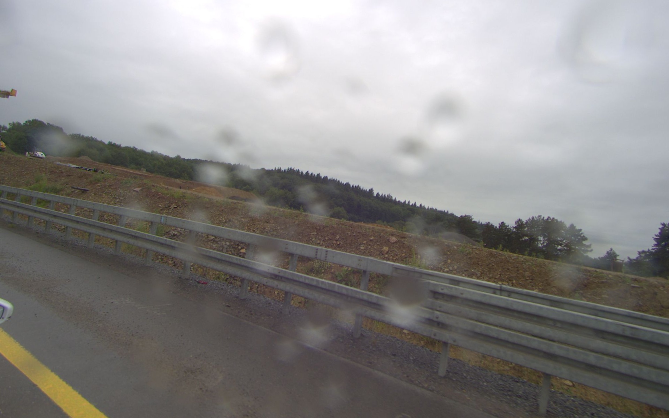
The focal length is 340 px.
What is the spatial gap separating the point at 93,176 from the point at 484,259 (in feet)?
92.0

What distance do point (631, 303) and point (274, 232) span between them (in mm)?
11782

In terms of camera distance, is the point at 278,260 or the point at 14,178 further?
the point at 14,178

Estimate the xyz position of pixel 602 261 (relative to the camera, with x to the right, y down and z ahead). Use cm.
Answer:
(5988, 938, 7736)

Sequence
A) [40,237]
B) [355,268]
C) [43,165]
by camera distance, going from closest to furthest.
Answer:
1. [355,268]
2. [40,237]
3. [43,165]

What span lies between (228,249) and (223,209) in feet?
18.7

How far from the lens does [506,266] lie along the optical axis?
1089 centimetres

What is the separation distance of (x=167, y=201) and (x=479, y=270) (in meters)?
16.9

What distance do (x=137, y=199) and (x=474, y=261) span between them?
61.8 feet

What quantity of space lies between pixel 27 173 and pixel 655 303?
4138cm

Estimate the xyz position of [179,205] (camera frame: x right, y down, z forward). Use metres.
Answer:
(-8.55, -0.67, 18.82)

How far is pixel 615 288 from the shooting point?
935cm

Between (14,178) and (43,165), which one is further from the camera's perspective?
(43,165)

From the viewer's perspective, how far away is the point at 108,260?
7681 millimetres

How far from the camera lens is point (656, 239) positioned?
6761 cm

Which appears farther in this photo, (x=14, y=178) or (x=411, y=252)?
(x=14, y=178)

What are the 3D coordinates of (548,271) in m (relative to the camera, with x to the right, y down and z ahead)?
(6.47, 1.55, 10.47)

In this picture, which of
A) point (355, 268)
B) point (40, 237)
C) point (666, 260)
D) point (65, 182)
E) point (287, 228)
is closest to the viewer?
point (355, 268)

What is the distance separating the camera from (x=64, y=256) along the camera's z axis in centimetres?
742

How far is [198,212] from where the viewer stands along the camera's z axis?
687 inches

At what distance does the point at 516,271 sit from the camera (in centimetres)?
1067

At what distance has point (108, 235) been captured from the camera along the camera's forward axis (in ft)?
25.7

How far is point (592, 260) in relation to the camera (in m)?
78.6
